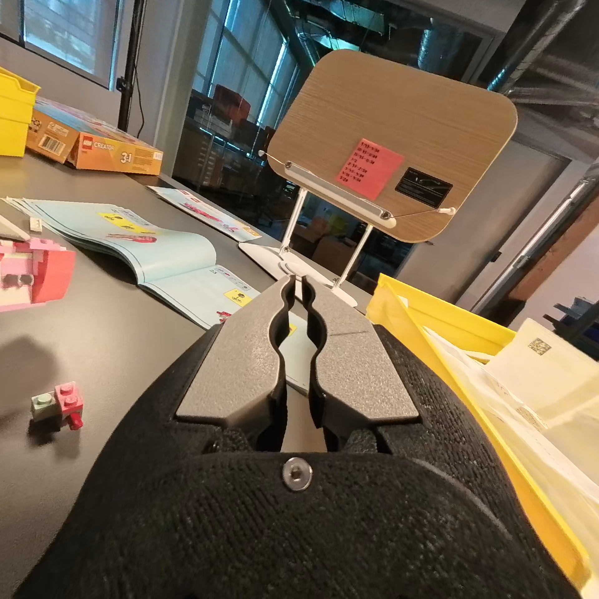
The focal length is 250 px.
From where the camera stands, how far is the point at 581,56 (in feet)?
7.243

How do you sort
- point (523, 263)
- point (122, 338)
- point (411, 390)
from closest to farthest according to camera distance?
1. point (411, 390)
2. point (122, 338)
3. point (523, 263)

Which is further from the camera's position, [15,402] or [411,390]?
[15,402]

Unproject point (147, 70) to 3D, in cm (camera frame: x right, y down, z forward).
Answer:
(-165.5, -249.0, 273.5)

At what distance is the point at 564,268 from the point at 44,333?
5235 mm

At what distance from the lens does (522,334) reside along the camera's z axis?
0.215 m

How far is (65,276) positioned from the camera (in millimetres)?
159

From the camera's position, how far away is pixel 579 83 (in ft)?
7.440

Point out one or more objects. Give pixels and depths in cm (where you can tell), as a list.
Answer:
- open light-blue instruction booklet (146,252): 26.3 cm
- wooden book stand (389,146): 39.5 cm
- orange box (97,149): 45.0 cm
- yellow bin (454,340)

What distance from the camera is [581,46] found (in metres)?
2.174

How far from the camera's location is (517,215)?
328.3 cm

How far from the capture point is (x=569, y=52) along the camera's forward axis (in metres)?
2.223

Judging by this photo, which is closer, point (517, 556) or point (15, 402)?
point (517, 556)

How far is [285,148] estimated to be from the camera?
452mm

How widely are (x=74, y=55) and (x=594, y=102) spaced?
4916mm

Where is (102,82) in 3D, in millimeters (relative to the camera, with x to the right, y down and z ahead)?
(-2046, -2250, 2610)

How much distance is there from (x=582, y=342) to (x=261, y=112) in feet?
18.752
